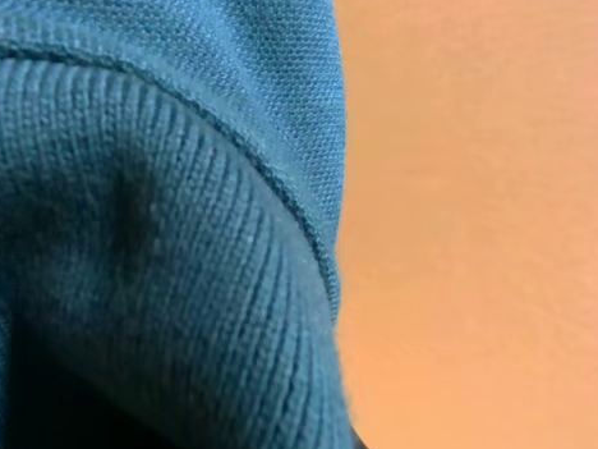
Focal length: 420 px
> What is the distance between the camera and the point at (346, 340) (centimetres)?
40
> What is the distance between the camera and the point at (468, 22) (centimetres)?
25
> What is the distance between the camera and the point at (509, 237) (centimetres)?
30
